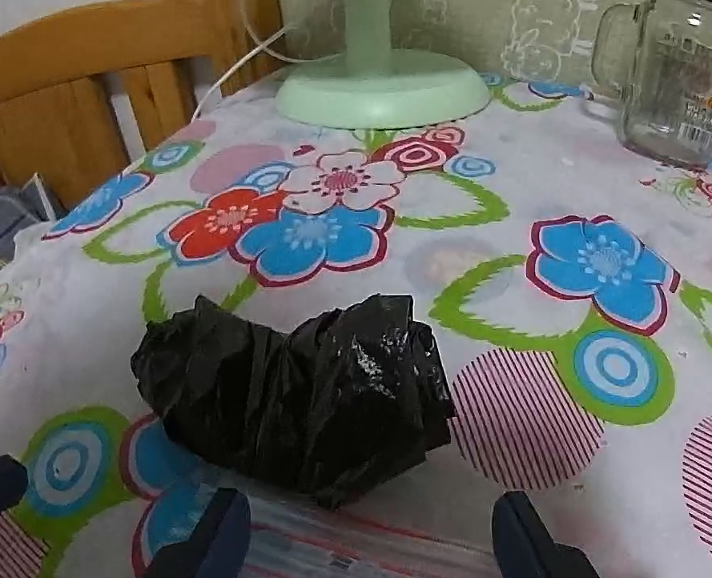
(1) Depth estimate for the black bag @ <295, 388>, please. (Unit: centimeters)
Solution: 12.8 cm or so.
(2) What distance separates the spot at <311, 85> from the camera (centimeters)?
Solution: I'd say 36.7 cm.
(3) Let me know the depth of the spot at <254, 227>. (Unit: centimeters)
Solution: The camera is 24.9 cm from the spot at <254, 227>.
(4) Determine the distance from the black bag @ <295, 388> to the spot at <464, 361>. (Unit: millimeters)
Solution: Roughly 70 mm.
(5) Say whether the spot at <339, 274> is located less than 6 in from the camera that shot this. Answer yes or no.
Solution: No
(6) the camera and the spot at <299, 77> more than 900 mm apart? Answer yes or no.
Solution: No
